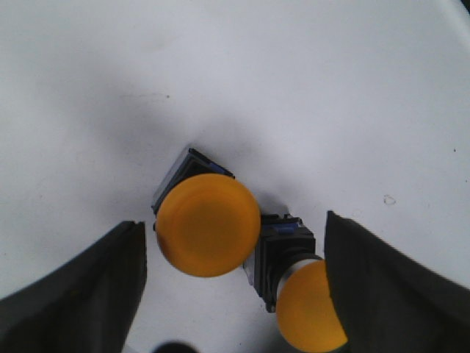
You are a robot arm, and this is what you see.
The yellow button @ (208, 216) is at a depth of 5 inches.
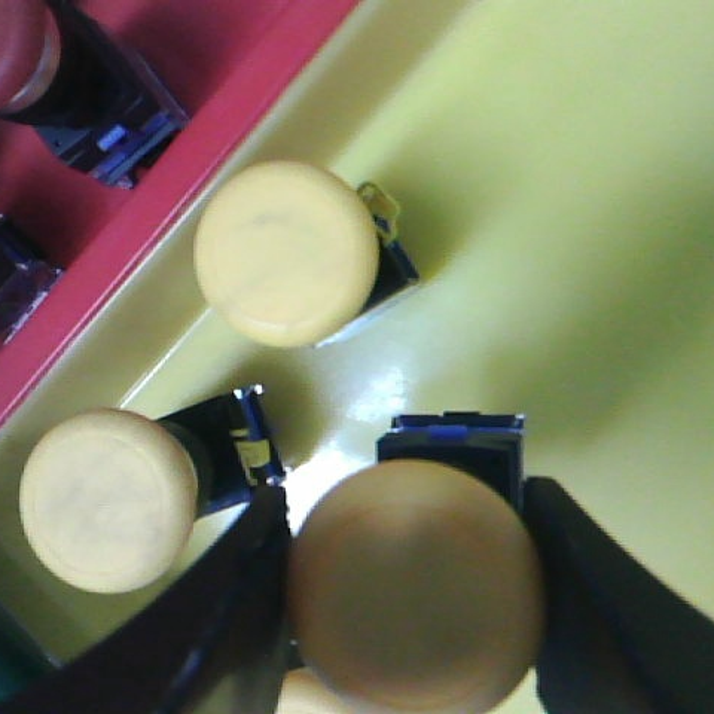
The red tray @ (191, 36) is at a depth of 9 inches.
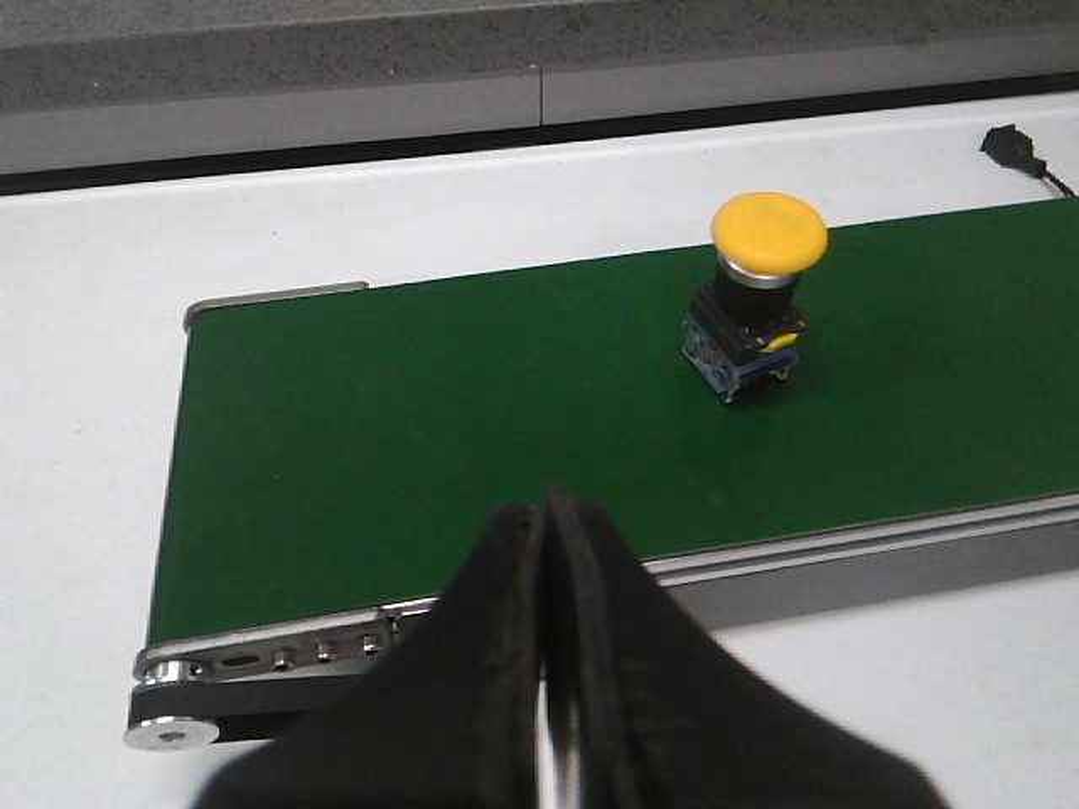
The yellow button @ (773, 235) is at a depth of 11 inches.
